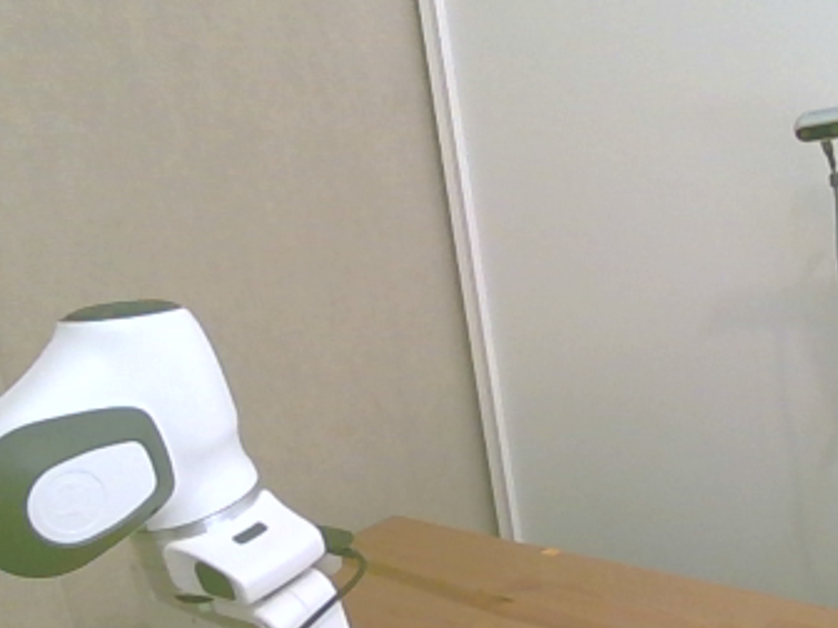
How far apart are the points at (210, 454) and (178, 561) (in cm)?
6.8
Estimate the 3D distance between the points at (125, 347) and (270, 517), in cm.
13.7
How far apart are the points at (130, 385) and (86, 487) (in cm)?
6.6
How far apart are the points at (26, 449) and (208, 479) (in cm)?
11.3
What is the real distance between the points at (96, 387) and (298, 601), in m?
0.170
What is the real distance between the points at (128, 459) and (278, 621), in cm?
12.8
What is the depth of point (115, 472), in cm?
53.3
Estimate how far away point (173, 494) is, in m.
0.568
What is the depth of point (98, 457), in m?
0.526
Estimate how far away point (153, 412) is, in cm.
56.1
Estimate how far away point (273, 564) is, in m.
0.584
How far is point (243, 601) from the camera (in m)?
0.580
